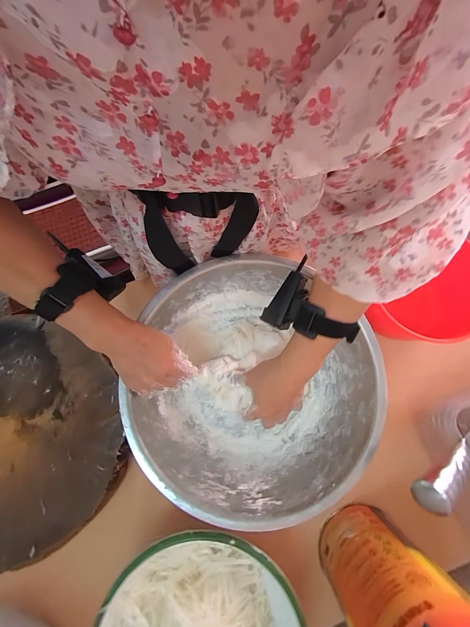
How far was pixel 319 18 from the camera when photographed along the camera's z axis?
11.5 cm

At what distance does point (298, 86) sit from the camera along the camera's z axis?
0.137 m

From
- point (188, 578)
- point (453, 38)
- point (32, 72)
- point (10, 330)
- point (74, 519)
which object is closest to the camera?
point (453, 38)

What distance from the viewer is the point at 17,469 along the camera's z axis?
0.376m

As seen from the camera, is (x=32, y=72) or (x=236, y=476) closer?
(x=32, y=72)

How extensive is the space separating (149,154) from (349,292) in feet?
0.632

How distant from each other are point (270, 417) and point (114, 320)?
0.225m

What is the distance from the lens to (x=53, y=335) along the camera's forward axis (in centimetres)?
41.5

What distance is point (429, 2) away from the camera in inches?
4.01

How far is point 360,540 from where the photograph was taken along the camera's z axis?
1.057 feet

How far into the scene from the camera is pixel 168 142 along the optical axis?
16.5cm

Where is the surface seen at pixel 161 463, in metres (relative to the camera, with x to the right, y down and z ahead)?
(-0.093, 0.190, 0.320)

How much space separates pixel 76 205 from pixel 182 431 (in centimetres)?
79.0

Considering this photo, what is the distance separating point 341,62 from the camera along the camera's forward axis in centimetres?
11.4

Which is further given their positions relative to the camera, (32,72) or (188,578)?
(188,578)

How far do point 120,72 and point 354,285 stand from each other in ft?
0.704

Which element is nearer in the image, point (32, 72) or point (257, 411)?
point (32, 72)

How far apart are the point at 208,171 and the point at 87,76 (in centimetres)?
7.9

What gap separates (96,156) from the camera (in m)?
0.172

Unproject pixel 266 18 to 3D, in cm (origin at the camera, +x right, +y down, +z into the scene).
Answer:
(1.4, -13.1, 11.3)

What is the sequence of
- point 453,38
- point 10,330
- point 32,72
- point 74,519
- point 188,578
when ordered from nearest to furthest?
point 453,38
point 32,72
point 188,578
point 74,519
point 10,330

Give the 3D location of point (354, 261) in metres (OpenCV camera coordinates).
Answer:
(0.104, -0.045, 0.219)

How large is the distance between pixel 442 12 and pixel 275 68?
69 millimetres
